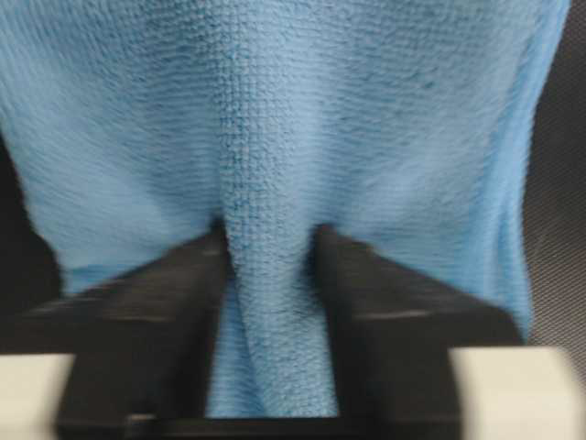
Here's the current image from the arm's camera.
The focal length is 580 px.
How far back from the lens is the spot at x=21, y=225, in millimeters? It's about 157 millimeters away.
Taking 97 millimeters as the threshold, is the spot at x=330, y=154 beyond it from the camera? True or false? True
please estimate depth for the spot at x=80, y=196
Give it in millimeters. Around 156 millimeters.
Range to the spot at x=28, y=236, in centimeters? Its depth is about 15.6 centimeters.
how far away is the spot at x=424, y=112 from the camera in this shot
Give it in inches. Close to 5.9 inches.
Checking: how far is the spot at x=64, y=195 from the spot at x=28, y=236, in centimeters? I'd say 1.5 centimeters.
